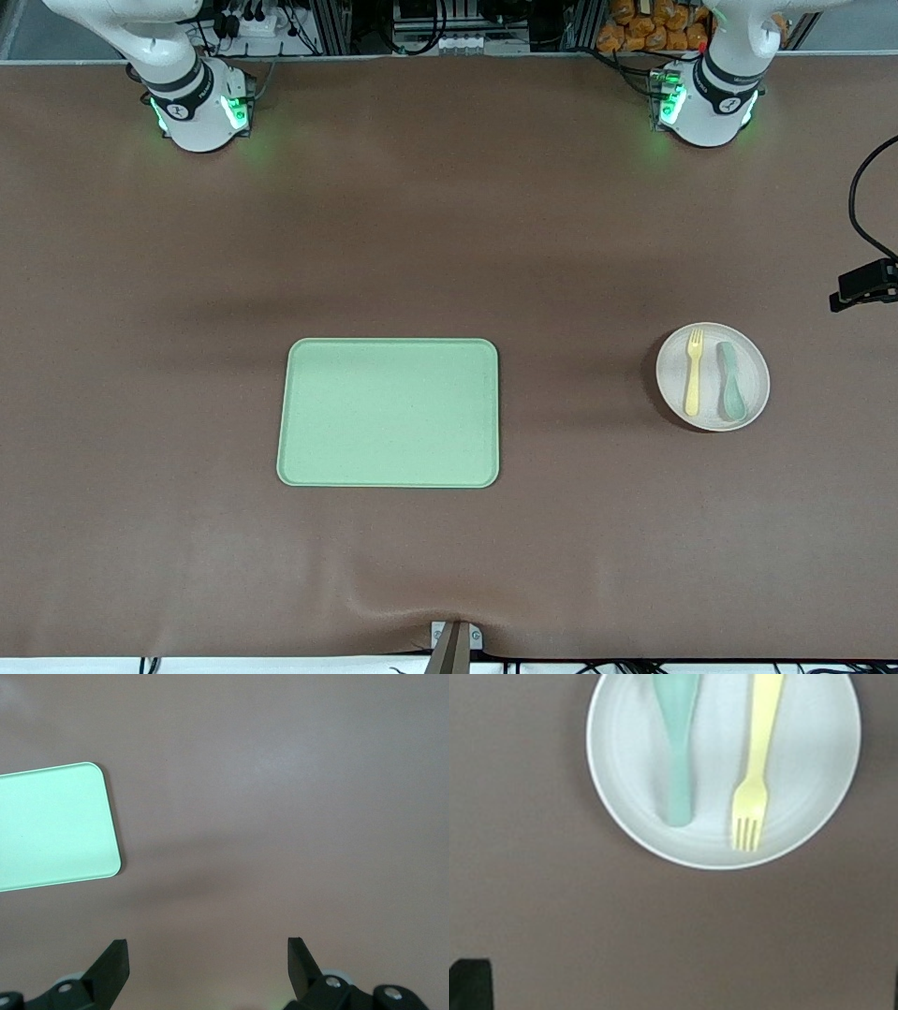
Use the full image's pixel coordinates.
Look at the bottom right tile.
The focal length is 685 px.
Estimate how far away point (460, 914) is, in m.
0.522
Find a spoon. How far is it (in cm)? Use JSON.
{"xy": [676, 722], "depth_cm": 49.8}
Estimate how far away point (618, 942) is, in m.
0.545
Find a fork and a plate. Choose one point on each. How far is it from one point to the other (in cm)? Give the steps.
Fork: at (761, 740), depth ≈ 51.4 cm
Plate: at (724, 828), depth ≈ 53.3 cm
Gap across the image ≈ 7.4 cm
Depth gap = 53.3 - 51.4 = 1.9 cm
Straight-line distance = √(gap across the image² + depth gap²) = √(7.4² + 1.9²) = 7.6 cm
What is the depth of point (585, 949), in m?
0.542
